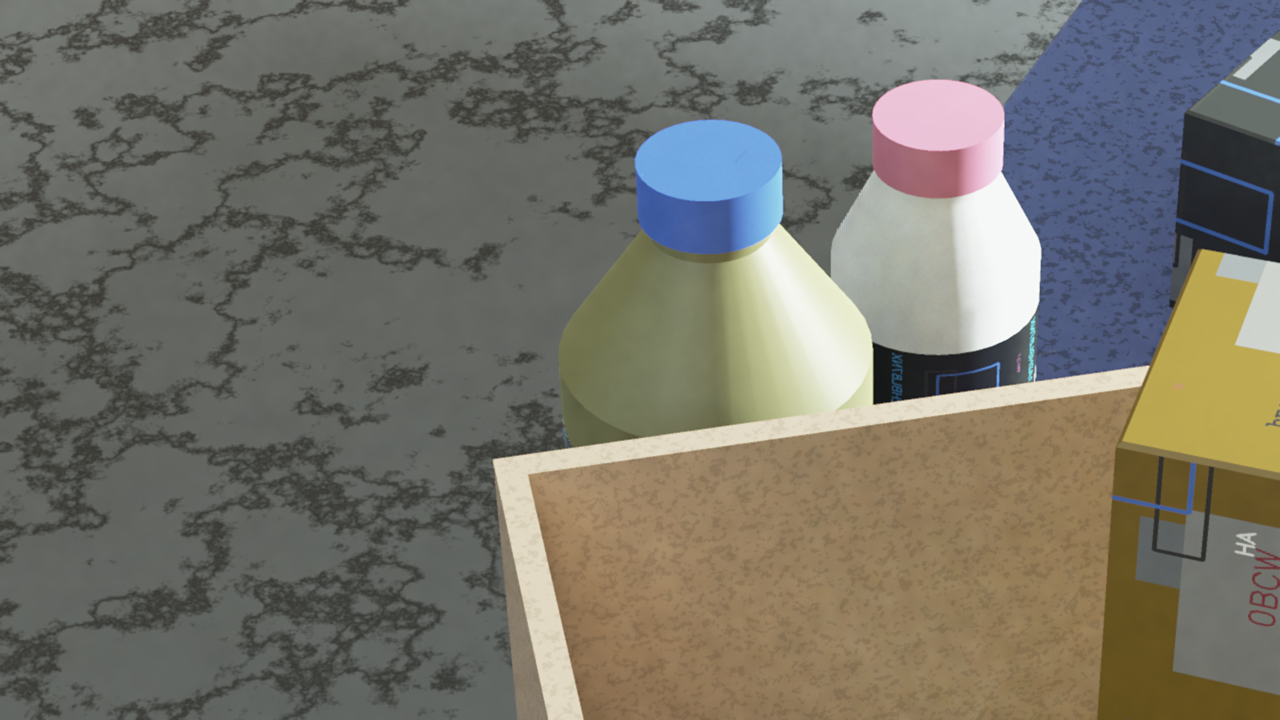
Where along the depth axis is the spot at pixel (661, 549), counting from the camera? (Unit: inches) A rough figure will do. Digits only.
24

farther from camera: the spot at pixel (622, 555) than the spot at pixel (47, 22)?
No.

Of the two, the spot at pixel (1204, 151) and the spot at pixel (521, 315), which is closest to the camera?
spot at pixel (1204, 151)

